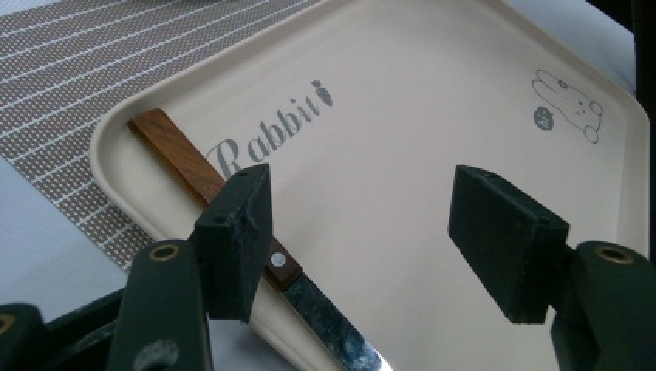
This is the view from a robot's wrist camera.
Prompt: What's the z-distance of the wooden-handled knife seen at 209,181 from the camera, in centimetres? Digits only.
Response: 14.1

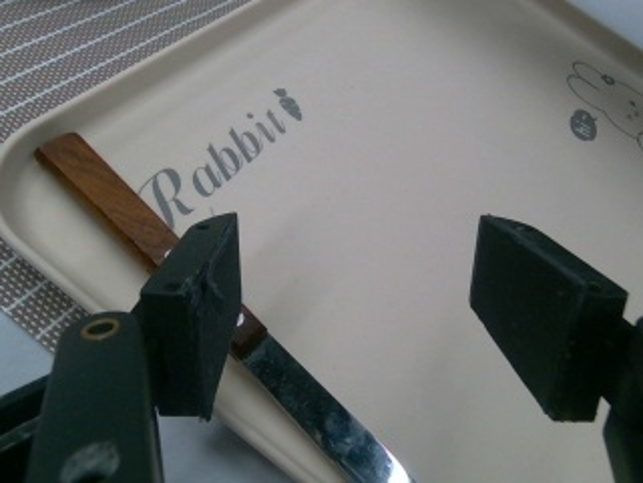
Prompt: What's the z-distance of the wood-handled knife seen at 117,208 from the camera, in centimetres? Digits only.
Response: 14.1

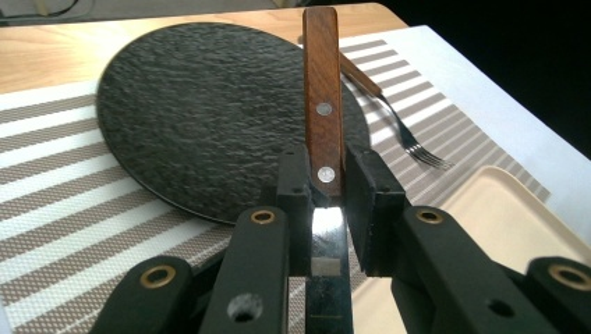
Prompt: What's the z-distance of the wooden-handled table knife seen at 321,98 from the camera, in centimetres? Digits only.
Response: 10.6

